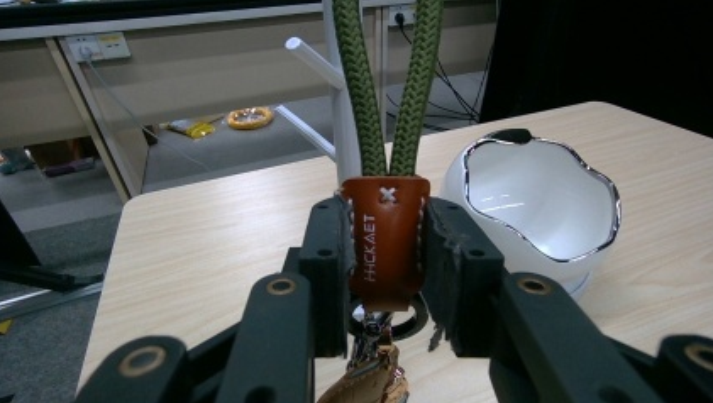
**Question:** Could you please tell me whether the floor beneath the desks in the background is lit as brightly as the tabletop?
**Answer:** No, the floor area under the desks looks dimmer than the tabletop.

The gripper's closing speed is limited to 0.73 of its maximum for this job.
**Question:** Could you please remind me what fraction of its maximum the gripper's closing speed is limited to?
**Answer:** It is limited to 0.73 of its maximum.

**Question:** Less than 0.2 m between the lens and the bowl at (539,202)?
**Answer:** No.

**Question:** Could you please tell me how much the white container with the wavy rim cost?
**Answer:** I'm sorry, but the photo can't tell me its price.

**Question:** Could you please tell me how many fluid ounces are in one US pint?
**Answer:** 16 US fluid ounces.

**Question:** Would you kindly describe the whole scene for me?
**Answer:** A dark two-fingered gripper is holding a brown tag attached to a braided cord, above a light wood-look table. A white rack with pegs and a white container with a wavy rim are also there. Behind them are desks, cables, wall sockets and a few items on the floor.

